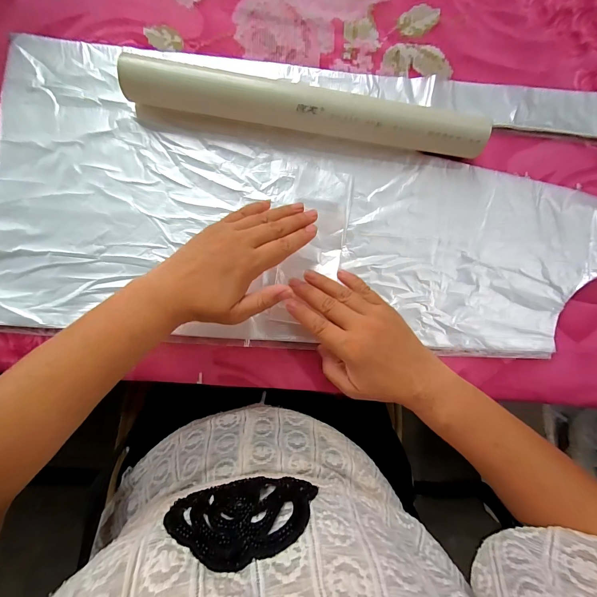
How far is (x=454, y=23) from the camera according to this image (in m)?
0.34

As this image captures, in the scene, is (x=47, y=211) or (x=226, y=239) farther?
(x=47, y=211)

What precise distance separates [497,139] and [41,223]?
1.603 ft

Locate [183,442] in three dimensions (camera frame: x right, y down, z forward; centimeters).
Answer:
(-12.5, 15.5, 32.6)

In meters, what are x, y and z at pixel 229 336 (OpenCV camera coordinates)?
(-0.069, 0.038, 0.305)

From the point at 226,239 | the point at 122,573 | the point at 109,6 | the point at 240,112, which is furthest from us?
the point at 109,6

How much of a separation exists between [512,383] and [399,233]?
20.0cm

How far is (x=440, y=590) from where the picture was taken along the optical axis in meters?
0.18

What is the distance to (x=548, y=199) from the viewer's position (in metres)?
0.33

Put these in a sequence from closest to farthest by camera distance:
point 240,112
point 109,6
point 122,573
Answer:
1. point 122,573
2. point 240,112
3. point 109,6

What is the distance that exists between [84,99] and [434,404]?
0.44 meters

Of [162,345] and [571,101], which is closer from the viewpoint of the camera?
[162,345]

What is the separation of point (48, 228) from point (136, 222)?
0.277 ft

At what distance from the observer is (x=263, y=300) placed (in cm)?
24.4

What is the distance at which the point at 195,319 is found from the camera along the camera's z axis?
0.812 feet

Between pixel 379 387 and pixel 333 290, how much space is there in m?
0.09

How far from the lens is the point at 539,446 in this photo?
0.25 m

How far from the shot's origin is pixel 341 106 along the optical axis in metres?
0.28

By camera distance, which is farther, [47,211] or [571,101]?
[571,101]

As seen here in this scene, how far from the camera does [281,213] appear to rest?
271mm

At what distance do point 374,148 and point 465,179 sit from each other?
10.4 centimetres

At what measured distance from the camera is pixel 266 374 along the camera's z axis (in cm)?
31.4

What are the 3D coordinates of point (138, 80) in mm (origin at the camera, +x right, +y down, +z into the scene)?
(-147, -200, 276)
